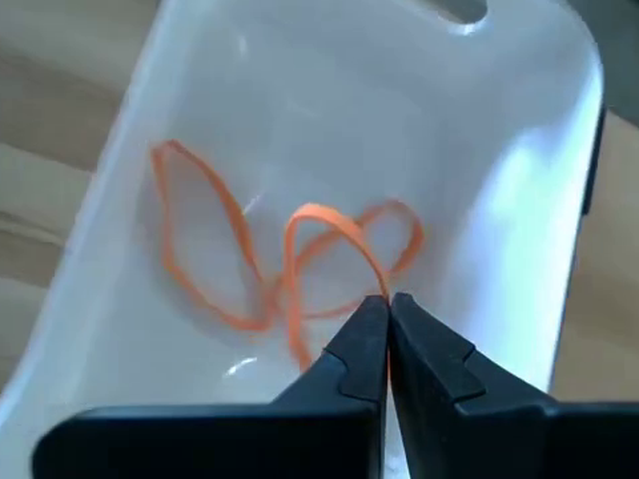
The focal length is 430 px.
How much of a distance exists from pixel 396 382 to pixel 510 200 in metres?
0.113

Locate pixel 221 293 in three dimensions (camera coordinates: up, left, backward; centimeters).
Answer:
(-2.2, 3.9, -17.6)

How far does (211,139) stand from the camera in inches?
7.06

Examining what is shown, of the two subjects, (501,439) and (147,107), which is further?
(147,107)

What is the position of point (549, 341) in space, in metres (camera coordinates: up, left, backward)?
(-0.033, -0.074, -0.133)

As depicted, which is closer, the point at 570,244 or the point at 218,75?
the point at 570,244

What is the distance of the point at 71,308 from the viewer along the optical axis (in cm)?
16.3

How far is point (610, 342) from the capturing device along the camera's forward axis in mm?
246

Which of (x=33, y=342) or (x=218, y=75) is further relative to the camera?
(x=218, y=75)

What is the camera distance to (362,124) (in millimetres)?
198

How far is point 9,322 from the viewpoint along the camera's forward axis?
0.515 ft

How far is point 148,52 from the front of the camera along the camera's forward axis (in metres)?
0.177

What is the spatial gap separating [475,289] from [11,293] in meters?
0.172

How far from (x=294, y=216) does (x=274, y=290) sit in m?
0.033

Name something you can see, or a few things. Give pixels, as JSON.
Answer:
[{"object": "orange band", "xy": [320, 248]}]

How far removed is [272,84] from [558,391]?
0.722ft

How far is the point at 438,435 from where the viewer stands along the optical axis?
63mm

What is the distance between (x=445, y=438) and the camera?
2.38 inches
